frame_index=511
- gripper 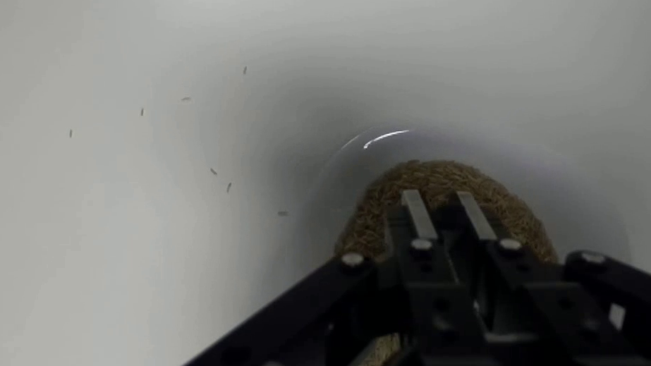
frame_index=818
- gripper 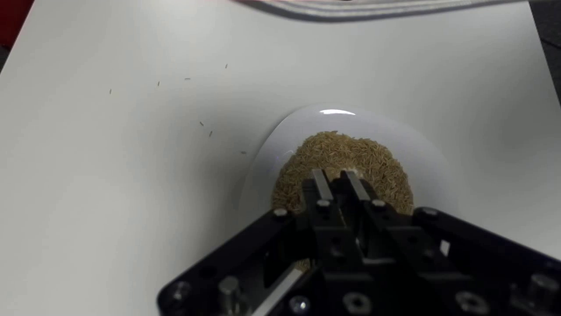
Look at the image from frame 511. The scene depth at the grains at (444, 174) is 328 millimetres.
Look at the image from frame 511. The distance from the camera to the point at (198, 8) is 439 millimetres.
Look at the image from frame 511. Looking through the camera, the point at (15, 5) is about 475 millimetres away.
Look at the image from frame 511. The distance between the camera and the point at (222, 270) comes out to 366 millimetres.
